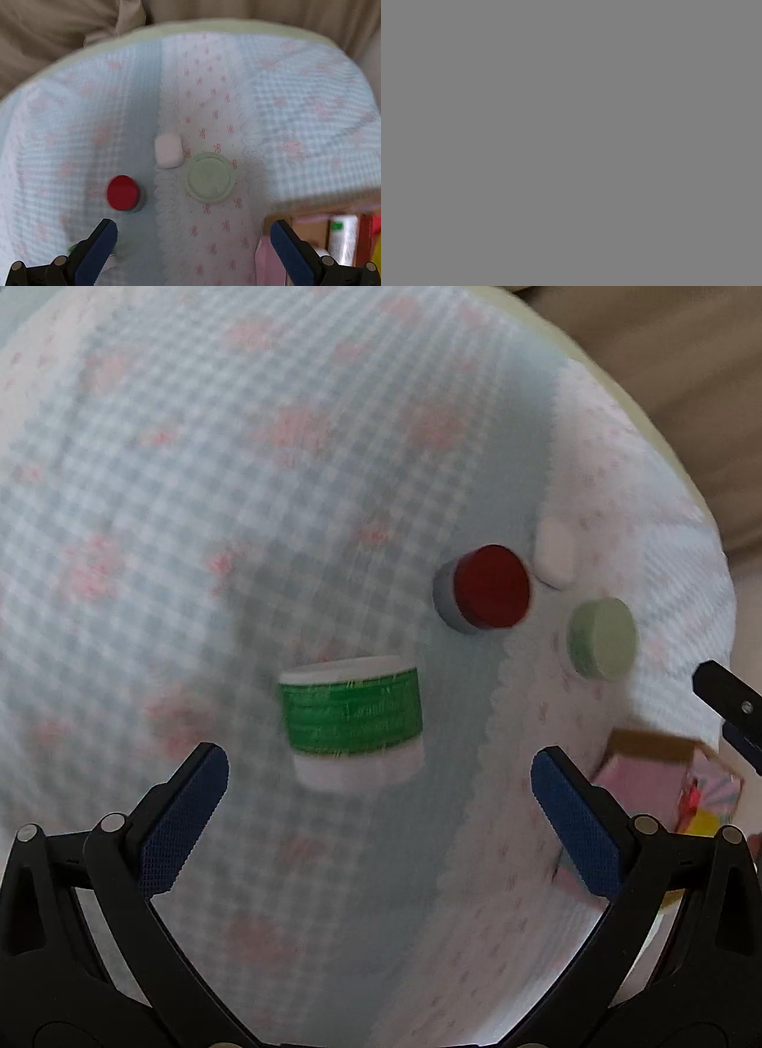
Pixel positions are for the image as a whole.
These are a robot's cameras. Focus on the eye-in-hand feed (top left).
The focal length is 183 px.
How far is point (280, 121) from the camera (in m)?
0.288
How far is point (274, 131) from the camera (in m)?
0.284
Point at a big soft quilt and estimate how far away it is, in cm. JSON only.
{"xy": [296, 109], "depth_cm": 29.1}
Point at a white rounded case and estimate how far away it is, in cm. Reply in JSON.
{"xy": [167, 150], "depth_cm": 28.6}
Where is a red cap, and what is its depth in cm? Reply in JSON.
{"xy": [122, 192], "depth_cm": 24.8}
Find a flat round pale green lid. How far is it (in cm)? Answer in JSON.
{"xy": [209, 177], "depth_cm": 24.5}
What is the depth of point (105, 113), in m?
0.330
